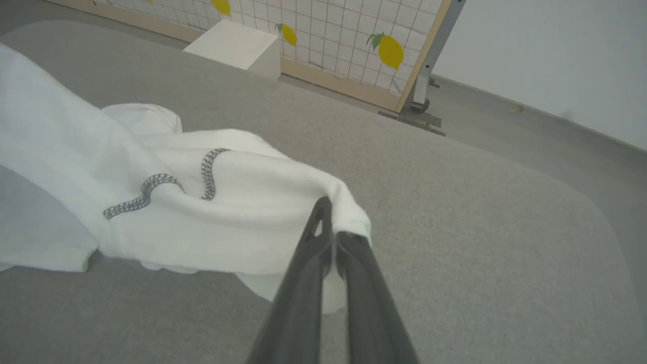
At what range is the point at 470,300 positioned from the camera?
0.244 metres

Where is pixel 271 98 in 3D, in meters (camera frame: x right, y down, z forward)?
(-0.077, -0.120, 0.363)

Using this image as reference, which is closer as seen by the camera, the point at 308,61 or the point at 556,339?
the point at 556,339

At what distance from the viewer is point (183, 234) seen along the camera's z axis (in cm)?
14.6

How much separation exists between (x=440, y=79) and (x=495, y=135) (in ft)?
0.944

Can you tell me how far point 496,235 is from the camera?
0.940 ft

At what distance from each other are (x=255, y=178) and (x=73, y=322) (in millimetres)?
221

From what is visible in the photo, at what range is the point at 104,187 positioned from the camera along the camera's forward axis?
15.7 centimetres

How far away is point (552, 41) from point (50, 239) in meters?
1.160

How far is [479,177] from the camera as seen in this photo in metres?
0.334

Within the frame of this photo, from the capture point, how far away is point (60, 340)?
0.193m

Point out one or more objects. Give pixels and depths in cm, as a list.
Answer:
- garment [228,213]: 13.9 cm

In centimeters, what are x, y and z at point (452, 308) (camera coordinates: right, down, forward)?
(12.2, 12.1, 23.7)

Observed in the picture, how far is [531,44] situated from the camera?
744 mm

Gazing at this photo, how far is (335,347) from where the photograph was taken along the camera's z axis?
0.669 feet

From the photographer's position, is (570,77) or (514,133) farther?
(514,133)

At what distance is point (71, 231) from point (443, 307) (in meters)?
0.355
